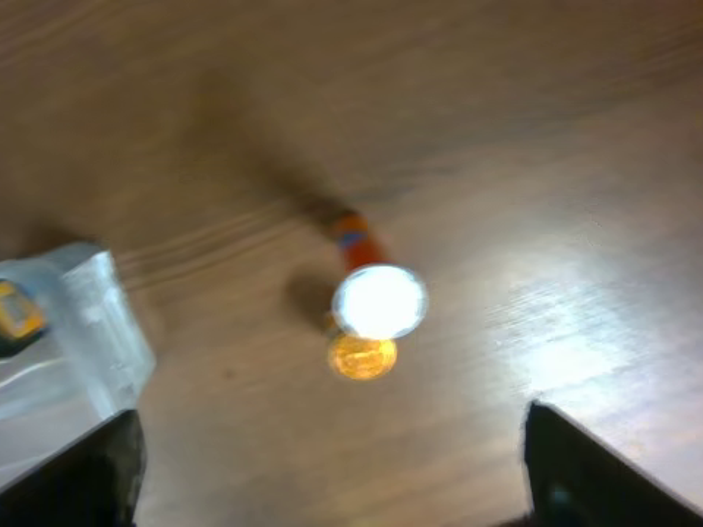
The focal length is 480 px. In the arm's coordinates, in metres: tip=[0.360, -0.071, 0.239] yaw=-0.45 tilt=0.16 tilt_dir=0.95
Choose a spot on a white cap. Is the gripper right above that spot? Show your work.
White cap: pixel (381, 297)
Where the gripper would land: (309, 218)
Error right in the picture ≈ 0.031 m
Error up in the picture ≈ -0.011 m
Picture right, in the arm's axes = (cos(yaw), sin(yaw)) = (cos(-0.45), sin(-0.45)) = (0.900, -0.435)
Picture up, in the arm's axes = (-sin(yaw), cos(yaw)) = (0.435, 0.900)
Move = error right * picture right + error up * picture up = 0.031 * (0.900, -0.435) + (-0.011) * (0.435, 0.900) = (0.023, -0.023) m
Target = tip + move = (0.360, -0.071) + (0.023, -0.023) = (0.383, -0.094) m
Distance to move = sqrt(0.023^2 + (-0.023)^2) = 0.033 m
Lined up (within 0.02 m)? 0.033 >= 0.02, so no
